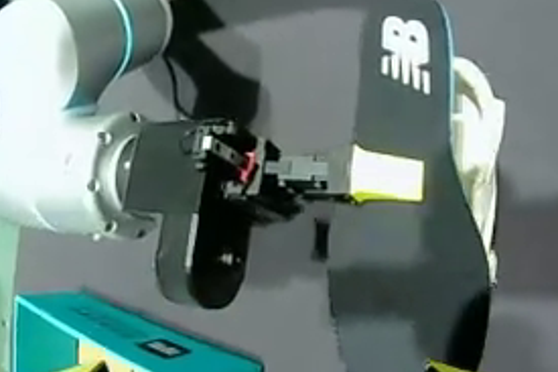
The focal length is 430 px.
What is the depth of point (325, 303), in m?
0.497
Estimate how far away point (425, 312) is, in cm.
20.7
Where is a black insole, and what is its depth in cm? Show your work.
Location: (406, 263)
Edges: (335, 213), (469, 213)
Size in pixels = 469 - 335 = 134 px
Actual size ≈ 7.3 cm
Distance = focal length · actual size / size in pixels = 430 · 7.3 / 134 = 23.4 cm
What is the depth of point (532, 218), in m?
0.402
